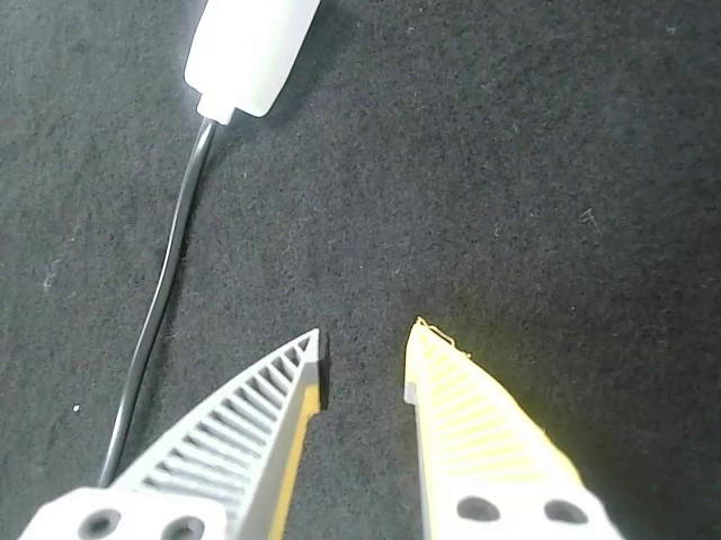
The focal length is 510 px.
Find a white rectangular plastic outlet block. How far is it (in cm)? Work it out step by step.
Position in the image: (249, 39)
Edge pixels: (196, 31), (290, 70)
Apparent span = √((290 − 196)² + (70 − 31)²) = 102 px
Real span ≈ 3.4 cm
Depth = focal length × real span / apparent span = 510 × 3.4 / 102 = 17.0 cm
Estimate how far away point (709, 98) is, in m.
0.137
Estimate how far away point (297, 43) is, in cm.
17.9
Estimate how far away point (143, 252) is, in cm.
19.3
